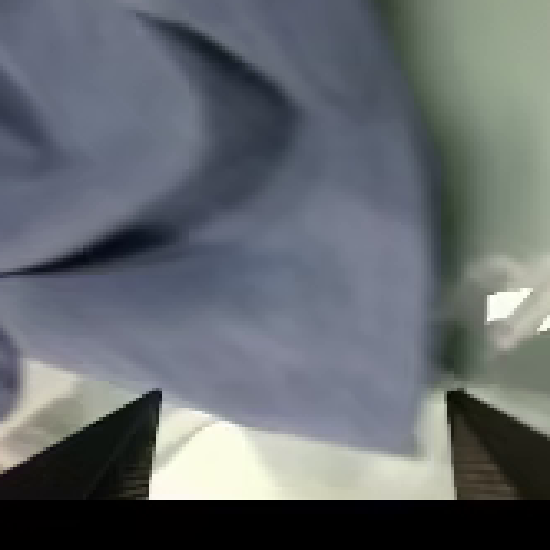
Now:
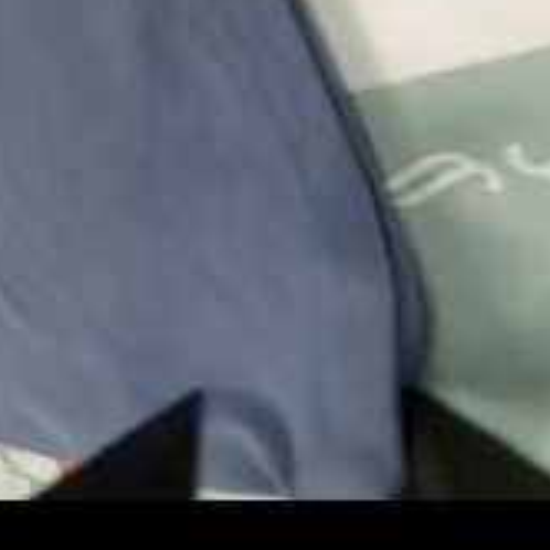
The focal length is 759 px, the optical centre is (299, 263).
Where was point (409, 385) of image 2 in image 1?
moved
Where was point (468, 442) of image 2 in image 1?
on the gripper
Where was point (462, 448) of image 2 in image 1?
on the gripper
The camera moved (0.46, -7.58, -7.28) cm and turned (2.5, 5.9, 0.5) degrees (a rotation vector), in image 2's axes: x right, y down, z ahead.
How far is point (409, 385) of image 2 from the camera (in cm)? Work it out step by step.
Same point in image 1: it moved, so can't triangulate
Depth by eye: about 17.5 cm
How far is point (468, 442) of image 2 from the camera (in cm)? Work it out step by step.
Same point in image 1: it moves with the camera, so can't triangulate
Depth by eye: about 15.8 cm
